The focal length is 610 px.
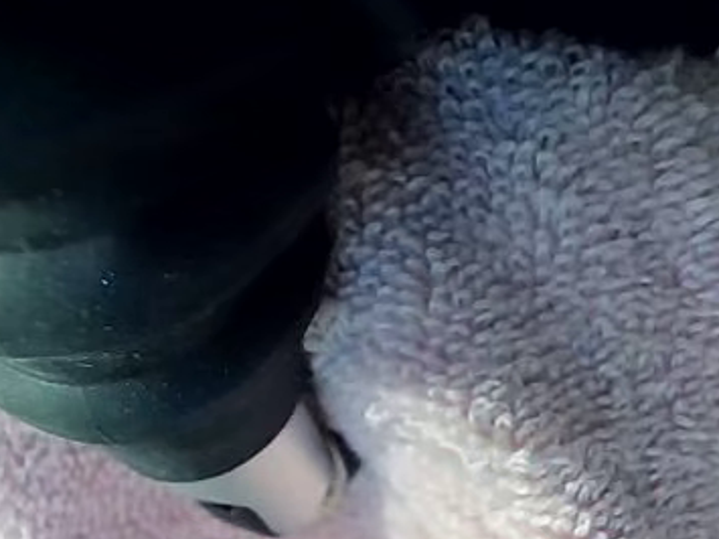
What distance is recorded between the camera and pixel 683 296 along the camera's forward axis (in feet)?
0.212

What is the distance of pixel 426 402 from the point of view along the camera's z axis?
62 millimetres

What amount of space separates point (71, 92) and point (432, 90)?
34 millimetres

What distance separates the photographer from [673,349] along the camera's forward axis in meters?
0.063

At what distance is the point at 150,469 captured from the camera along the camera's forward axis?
0.066 metres

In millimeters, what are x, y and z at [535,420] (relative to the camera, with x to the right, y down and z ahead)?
(18, 15, 60)

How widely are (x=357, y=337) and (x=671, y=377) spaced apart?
34 mm

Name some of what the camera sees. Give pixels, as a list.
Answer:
- towel [649,473]

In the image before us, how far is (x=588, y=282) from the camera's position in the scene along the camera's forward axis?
0.063m

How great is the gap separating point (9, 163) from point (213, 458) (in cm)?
3.3

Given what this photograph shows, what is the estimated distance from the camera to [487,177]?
6.4cm

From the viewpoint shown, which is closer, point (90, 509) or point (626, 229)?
point (626, 229)

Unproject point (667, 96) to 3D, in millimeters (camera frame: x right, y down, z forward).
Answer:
(34, -19, 69)

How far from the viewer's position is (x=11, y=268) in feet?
0.194

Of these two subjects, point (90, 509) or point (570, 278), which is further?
point (90, 509)

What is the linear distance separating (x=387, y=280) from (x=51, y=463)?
0.057 metres

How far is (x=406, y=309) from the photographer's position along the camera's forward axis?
0.206 ft
